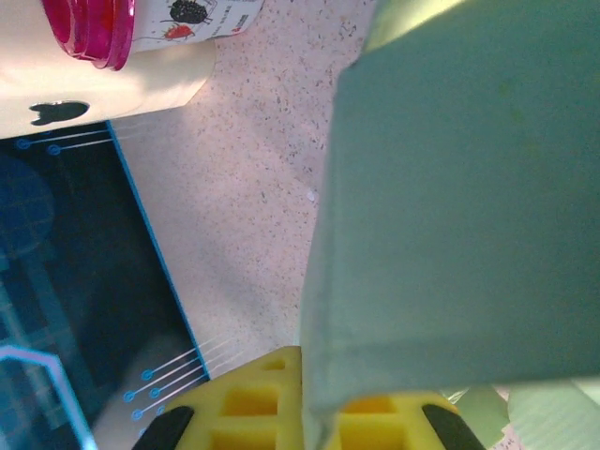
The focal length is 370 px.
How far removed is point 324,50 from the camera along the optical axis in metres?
0.212

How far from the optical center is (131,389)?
64.7 cm

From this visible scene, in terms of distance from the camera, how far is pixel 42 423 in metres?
0.572

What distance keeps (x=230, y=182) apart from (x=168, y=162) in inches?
6.17

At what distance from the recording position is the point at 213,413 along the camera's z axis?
0.201 ft

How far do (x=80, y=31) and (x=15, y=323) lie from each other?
0.563 meters

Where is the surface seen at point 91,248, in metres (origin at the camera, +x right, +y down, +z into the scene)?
(-0.370, 0.035, 0.643)

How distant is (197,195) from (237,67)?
0.605 ft

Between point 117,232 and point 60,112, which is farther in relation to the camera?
point 117,232

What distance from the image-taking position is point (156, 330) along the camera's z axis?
2.246 ft

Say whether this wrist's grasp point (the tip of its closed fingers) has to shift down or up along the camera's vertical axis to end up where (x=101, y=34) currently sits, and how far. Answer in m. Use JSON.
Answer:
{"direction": "up", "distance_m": 0.136}

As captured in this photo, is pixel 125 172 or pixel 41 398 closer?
pixel 41 398

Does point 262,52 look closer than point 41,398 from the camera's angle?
Yes

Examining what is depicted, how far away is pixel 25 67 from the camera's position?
224 millimetres

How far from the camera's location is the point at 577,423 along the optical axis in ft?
0.487

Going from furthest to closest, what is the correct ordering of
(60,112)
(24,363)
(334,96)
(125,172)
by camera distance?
(125,172)
(24,363)
(60,112)
(334,96)

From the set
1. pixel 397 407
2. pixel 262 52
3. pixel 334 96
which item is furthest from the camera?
pixel 262 52

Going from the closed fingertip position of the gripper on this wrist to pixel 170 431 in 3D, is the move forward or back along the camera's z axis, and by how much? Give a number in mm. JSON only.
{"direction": "back", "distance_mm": 37}

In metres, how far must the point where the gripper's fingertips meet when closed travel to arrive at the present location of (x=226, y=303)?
0.393

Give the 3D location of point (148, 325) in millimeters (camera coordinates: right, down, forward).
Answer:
(-284, 180, 678)

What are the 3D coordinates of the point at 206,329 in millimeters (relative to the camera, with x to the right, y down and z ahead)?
(-149, 159, 578)

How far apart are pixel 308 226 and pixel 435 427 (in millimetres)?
227

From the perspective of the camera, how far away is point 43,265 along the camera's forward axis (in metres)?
0.599

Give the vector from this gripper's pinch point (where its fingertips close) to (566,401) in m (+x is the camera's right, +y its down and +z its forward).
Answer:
(0.107, 0.036, 0.055)

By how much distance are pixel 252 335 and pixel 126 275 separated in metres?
0.354

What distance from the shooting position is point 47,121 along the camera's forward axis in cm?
28.8

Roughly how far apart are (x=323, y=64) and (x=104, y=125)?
611 mm
